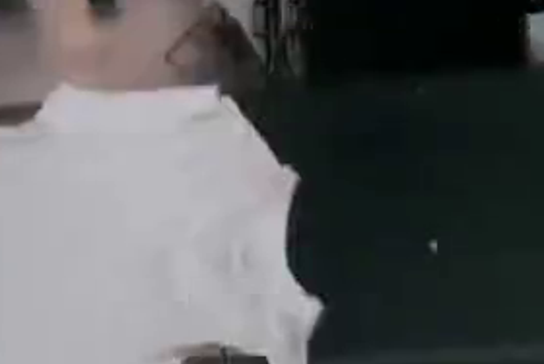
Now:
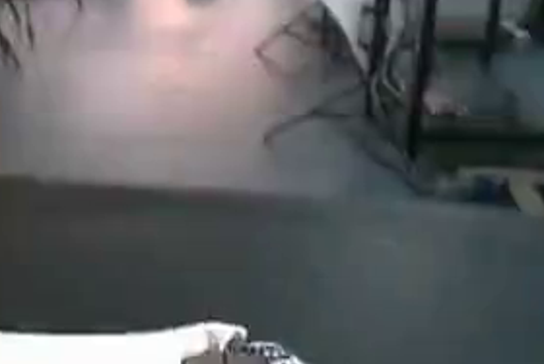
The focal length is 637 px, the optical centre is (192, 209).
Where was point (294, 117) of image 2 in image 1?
hidden
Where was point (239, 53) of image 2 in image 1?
[149, 60]
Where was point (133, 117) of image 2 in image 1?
hidden
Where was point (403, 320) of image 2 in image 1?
[272, 133]
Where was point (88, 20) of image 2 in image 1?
[0, 48]
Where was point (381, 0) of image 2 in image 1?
out of view
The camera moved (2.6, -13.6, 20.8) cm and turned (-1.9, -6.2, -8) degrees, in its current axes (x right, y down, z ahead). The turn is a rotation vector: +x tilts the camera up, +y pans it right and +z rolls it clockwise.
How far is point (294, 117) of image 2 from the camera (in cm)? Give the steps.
Match in image 1: hidden, so can't triangulate
Estimated depth ≈ 274.6 cm
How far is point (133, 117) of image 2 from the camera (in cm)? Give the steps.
Match in image 1: hidden, so can't triangulate
Estimated depth ≈ 283.6 cm
